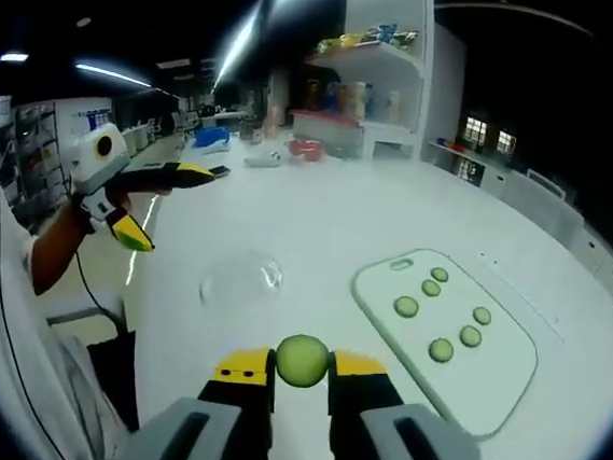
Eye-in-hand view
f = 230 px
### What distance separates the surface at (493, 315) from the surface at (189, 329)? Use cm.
Approx. 40.4 cm

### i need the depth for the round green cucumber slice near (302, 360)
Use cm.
Approx. 10.8 cm

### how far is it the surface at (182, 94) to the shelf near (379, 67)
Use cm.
Approx. 619.6 cm

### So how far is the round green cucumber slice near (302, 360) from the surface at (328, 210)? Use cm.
Approx. 38.4 cm

